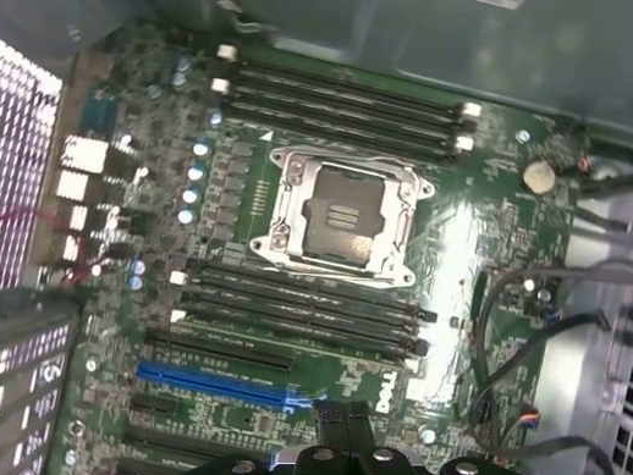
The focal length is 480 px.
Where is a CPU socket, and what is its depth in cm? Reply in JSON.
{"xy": [342, 215], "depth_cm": 29.5}
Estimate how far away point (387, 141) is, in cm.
29.8
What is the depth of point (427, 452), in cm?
29.8
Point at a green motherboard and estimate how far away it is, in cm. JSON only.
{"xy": [231, 123], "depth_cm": 29.5}
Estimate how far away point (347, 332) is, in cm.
29.5
